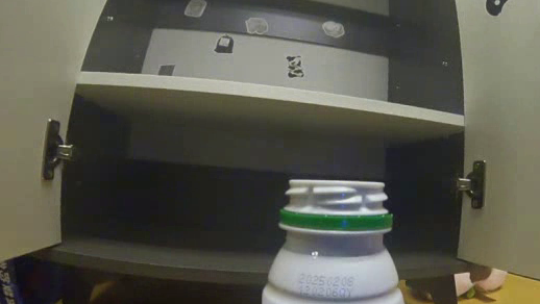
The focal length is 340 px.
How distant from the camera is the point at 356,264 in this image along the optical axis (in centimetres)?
9.2

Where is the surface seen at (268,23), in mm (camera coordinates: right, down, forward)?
(-12, -302, 645)

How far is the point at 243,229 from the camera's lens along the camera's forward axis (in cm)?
59.1

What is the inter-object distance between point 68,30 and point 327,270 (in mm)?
326

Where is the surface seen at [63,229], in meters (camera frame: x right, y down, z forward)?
(-0.240, 0.095, 0.317)

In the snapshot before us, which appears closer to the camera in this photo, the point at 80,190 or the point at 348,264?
the point at 348,264

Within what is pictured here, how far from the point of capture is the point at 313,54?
2.147 ft

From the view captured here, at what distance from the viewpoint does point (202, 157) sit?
597 millimetres

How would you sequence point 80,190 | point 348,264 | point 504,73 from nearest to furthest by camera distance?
point 348,264
point 504,73
point 80,190

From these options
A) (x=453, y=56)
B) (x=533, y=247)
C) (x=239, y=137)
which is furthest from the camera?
(x=239, y=137)

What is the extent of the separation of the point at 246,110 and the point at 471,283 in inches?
22.05

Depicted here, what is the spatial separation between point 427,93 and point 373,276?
50.2 cm

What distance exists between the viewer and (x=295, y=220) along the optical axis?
100mm

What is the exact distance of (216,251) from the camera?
423mm

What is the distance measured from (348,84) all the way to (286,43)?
163mm

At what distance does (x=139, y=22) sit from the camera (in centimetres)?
51.2

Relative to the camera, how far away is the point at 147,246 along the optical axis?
0.40m

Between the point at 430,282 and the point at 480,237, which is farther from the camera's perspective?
the point at 430,282

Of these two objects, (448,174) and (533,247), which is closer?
(533,247)

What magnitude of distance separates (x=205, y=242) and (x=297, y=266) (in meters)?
0.40

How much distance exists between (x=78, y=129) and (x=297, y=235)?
13.89 inches

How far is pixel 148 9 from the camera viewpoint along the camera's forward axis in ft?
1.77

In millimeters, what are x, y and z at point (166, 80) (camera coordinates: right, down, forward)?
(-112, -85, 335)
